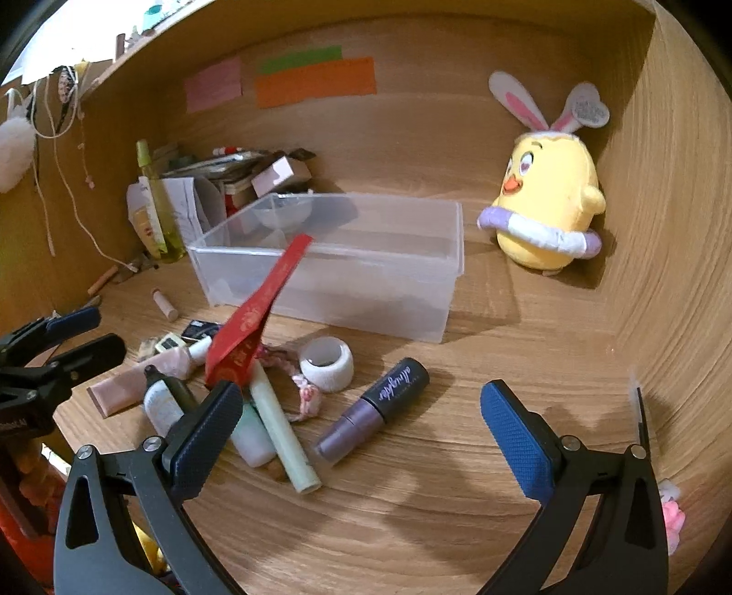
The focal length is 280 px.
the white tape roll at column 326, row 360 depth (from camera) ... 8 inches
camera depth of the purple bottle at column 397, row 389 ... 7 inches
